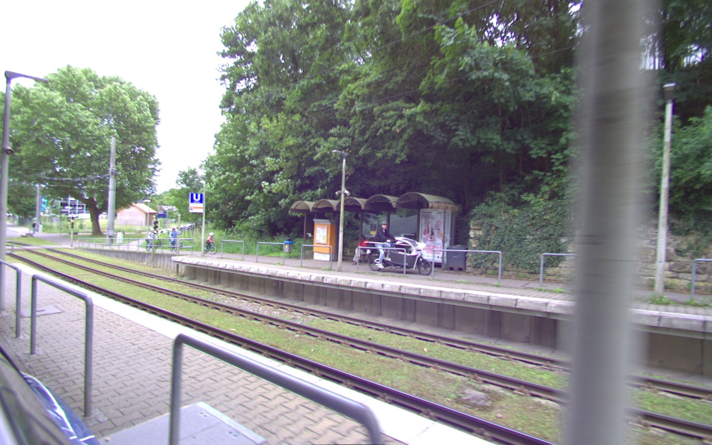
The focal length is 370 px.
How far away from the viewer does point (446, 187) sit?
15.7m

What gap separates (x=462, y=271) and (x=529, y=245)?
2498 millimetres

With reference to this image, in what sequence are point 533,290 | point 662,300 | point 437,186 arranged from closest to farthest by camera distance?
point 662,300 < point 533,290 < point 437,186

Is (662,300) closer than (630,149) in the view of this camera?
Yes

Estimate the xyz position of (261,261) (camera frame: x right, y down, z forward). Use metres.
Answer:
(-4.71, 2.07, 19.72)

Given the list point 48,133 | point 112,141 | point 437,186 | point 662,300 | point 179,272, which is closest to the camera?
point 662,300

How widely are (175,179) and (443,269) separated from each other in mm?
22637

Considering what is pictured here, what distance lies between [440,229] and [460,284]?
384cm

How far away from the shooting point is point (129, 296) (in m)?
14.9

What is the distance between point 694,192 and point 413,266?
7490 mm

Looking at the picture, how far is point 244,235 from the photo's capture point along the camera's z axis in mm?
26876

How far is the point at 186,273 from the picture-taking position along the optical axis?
19.9m

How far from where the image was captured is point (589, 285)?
10.2 meters

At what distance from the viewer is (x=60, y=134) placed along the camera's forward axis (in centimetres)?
4575

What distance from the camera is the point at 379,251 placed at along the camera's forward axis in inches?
534

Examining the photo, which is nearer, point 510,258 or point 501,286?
point 501,286

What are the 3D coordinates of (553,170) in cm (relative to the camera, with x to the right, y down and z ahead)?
(759, -183, 1382)

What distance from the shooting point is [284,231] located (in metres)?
24.8

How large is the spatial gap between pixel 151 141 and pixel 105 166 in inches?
314

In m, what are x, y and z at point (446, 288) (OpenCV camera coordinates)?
(2.62, 1.79, 10.15)

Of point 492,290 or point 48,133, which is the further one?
point 48,133

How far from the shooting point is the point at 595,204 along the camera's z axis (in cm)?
1026

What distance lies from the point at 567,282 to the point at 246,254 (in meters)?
16.9
